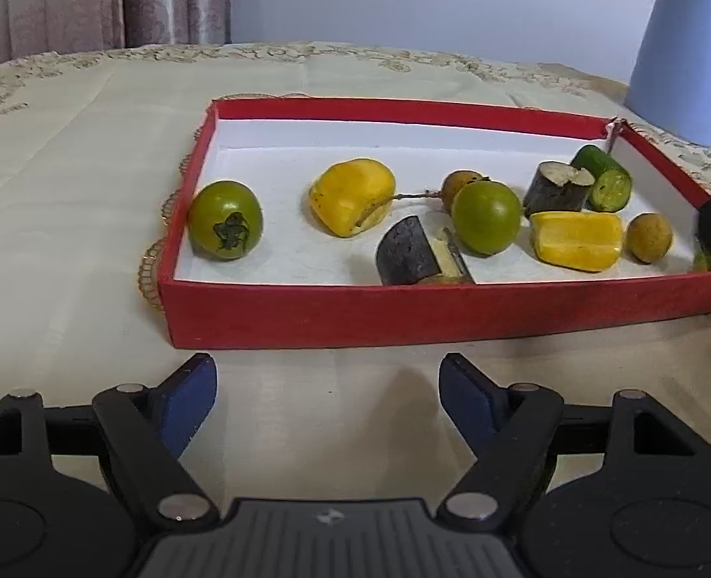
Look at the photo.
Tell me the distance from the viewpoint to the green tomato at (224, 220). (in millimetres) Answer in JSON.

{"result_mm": 199}

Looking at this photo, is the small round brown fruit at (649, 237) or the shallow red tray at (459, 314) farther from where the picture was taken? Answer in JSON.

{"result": "small round brown fruit"}

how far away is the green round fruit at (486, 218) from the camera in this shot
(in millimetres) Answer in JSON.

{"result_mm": 234}

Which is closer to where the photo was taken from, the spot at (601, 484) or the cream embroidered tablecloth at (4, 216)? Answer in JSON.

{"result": "spot at (601, 484)"}

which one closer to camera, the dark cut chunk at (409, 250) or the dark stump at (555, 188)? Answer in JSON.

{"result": "dark cut chunk"}

